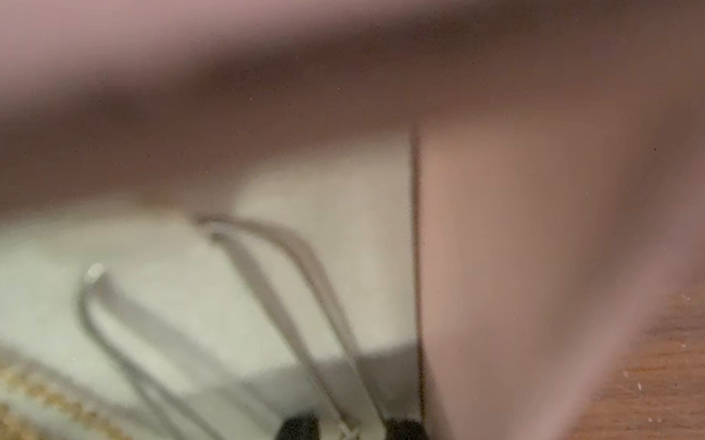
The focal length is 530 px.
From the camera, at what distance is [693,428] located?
0.242 metres

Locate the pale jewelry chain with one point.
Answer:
(292, 336)

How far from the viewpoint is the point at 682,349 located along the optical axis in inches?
9.84

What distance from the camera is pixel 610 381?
0.245 metres

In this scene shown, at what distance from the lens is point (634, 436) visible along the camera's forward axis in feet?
0.789
